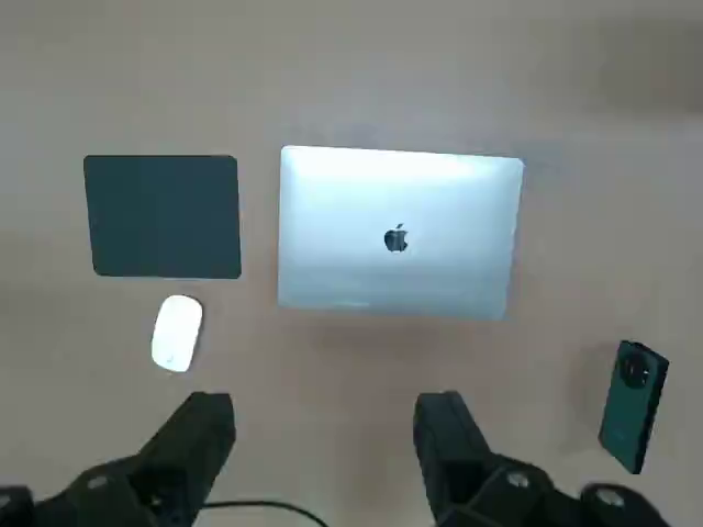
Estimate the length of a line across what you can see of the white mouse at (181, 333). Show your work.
Actual size ≈ 6.0 cm
Opposite edges: (155, 328), (197, 337)
Size in the image = √((197 - 155)² + (337 - 328)²) = 43 px
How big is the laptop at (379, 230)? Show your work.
Actual size ≈ 30.5 cm
Opposite edges: (279, 225), (514, 239)
Size in the image = √((514 - 279)² + (239 - 225)²) = 235 px
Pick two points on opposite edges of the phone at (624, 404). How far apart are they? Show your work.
Actual size ≈ 6.9 cm
Opposite edges: (606, 400), (655, 413)
Size in the image = √((655 - 606)² + (413 - 400)²) = 51 px
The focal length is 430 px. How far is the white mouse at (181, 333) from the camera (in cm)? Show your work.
Distance from the camera = focal length · actual size / size in the image = 430 · 6.0 / 43 = 60.0 cm
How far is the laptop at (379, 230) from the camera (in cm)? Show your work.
Distance from the camera = focal length · actual size / size in the image = 430 · 30.5 / 235 = 55.8 cm
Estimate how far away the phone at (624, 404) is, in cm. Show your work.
Distance from the camera = focal length · actual size / size in the image = 430 · 6.9 / 51 = 58.2 cm
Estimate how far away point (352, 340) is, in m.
0.591
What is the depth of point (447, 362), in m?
0.591
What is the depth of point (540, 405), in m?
0.597
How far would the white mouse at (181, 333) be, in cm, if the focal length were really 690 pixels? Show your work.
Distance from the camera = focal length · actual size / size in the image = 690 · 6.0 / 43 = 96.3 cm
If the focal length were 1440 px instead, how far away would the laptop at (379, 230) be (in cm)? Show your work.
Distance from the camera = focal length · actual size / size in the image = 1440 · 30.5 / 235 = 186.9 cm
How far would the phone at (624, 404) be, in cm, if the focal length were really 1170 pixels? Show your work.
Distance from the camera = focal length · actual size / size in the image = 1170 · 6.9 / 51 = 158.3 cm
